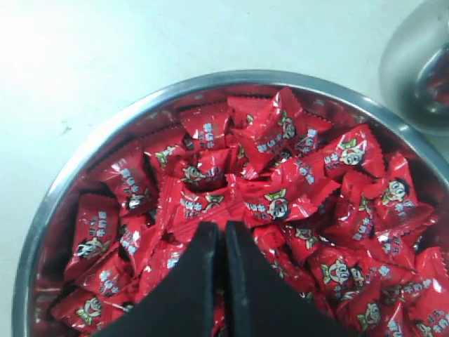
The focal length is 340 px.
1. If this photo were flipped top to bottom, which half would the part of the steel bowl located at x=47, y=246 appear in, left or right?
left
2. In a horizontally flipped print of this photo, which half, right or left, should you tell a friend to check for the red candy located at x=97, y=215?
right
